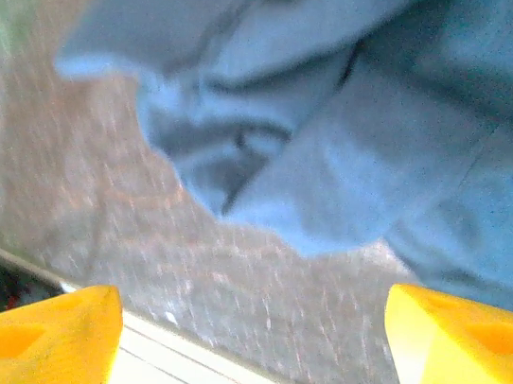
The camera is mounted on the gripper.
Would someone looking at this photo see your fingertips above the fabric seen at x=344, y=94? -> no
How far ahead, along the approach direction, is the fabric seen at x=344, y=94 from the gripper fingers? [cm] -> 9
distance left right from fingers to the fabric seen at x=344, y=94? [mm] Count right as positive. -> 39
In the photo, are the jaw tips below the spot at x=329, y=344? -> no
